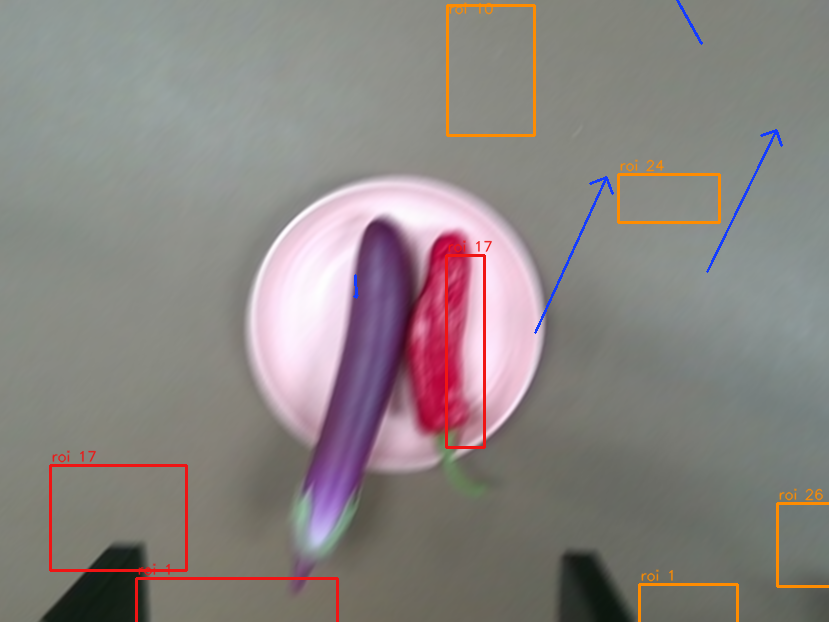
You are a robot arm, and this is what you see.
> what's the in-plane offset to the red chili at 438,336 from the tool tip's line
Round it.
4 centimetres right; 3 centimetres up.
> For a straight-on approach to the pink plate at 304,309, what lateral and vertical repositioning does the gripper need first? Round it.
6 centimetres left; 5 centimetres up.
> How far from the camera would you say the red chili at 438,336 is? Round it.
47 centimetres.
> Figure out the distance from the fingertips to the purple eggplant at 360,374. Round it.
29 centimetres.
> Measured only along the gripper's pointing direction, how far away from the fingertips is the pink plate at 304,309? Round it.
34 centimetres.
